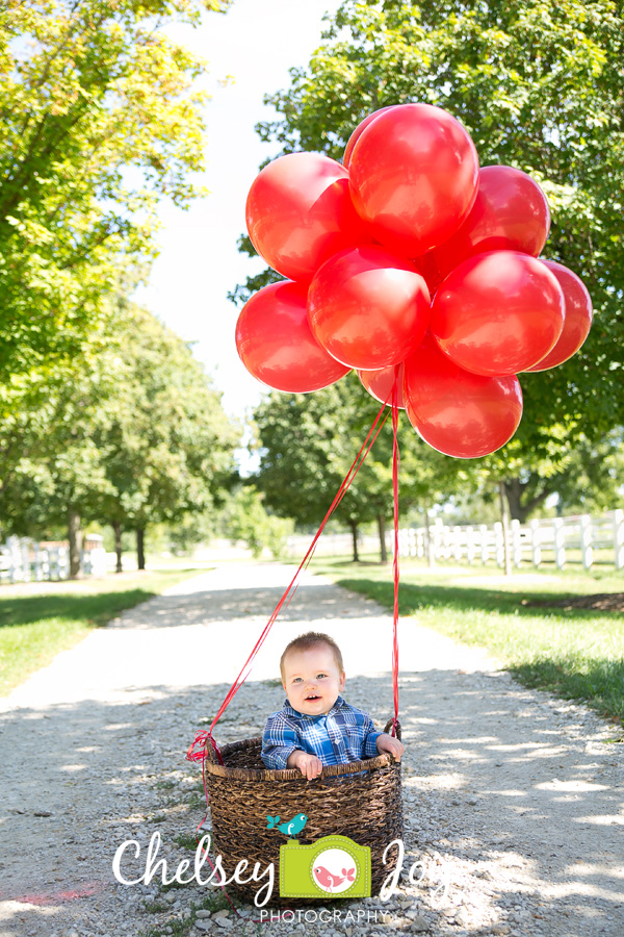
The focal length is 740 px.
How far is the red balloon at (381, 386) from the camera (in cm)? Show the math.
Edge pixels: (356, 371), (403, 371)
Actual size ≈ 25.3 cm
Size in pixels = 403 - 356 = 47 px
Depth = focal length * actual size / size in pixels = 740 * 25.3 / 47 = 398.3 cm
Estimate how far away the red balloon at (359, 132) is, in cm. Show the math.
Edge pixels: (391, 105), (343, 166)
Actual size ≈ 37.6 cm
Size in pixels = sqrt((391 - 343)^2 + (166 - 105)^2) = 78 px
Depth = focal length * actual size / size in pixels = 740 * 37.6 / 78 = 356.7 cm
